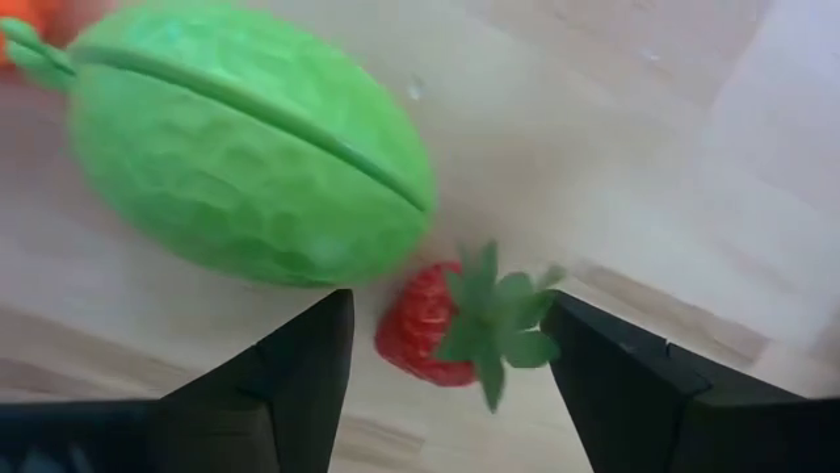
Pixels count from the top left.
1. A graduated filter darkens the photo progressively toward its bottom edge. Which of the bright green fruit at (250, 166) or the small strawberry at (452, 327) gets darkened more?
the small strawberry
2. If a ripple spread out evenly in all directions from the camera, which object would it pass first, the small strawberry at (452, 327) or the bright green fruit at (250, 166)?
the bright green fruit
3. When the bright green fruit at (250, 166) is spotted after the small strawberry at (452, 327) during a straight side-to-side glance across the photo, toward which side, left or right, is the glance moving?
left
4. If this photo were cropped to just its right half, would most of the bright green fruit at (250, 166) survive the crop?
no
